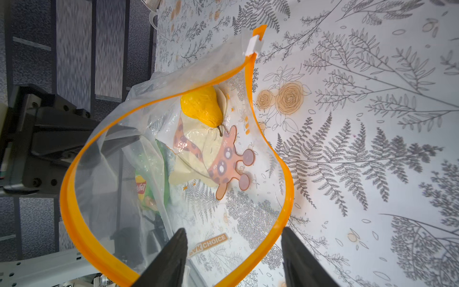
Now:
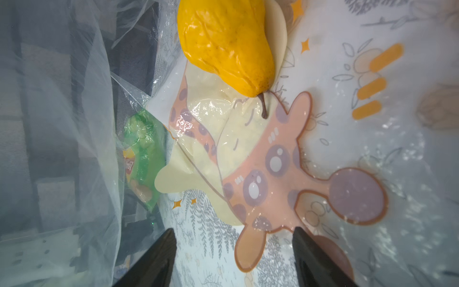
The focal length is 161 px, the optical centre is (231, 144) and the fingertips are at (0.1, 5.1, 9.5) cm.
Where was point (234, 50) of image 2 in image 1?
[204, 111]
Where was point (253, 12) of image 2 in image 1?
[210, 99]
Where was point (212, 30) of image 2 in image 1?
[195, 105]
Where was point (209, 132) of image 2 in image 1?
[197, 146]
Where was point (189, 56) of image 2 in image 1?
[185, 113]
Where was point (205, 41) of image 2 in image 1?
[192, 108]
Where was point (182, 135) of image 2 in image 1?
[181, 150]
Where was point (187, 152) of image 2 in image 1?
[185, 160]
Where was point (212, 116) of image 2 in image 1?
[198, 137]
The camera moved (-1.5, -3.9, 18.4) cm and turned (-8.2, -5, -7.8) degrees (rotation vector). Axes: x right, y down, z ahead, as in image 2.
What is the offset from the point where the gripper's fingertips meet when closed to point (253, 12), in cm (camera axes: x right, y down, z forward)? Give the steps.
In image 1: (210, 99)
Lens distortion: small
Corrected for the turn = (210, 99) rotated by (8.2, 5, 7.8) degrees = (232, 72)
Shift in y = 72 - 12 = 60 px
Pixels from centre = 72 - 144 = -72 px
Depth = (focal length * move down - pixels from centre * move ahead) / shift = (161 * (-3.9) - (-72) * 18.4) / 60 = (-627.9 - (-1324.8)) / 60 = 696.9 / 60 = 11.6 cm
Right of the camera: about 1.5 cm
Down from the camera: about -8.9 cm
From the fingertips = (right, down, depth) - fingertips = (1.5, -8.9, 11.6) - (0.1, 5.1, 9.5) = (1.4, -14.0, 2.1) cm
Would the fingertips close on that exact spot? no
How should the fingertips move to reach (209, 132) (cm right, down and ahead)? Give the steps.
In image 1: (197, 146)
Lens distortion: small, but non-square pixels can throw off triangulation
Depth: about 20.1 cm
Right of the camera = (x - centre x) * depth / focal length = (209 - 231) * 20.1 / 161 = -2.7 cm
Down from the camera = (y - centre y) * depth / focal length = (132 - 144) * 20.1 / 161 = -1.5 cm
From the fingertips = (right, down, depth) - fingertips = (-2.7, -1.5, 20.1) - (0.1, 5.1, 9.5) = (-2.8, -6.6, 10.6) cm
Would the fingertips close on that exact spot? no
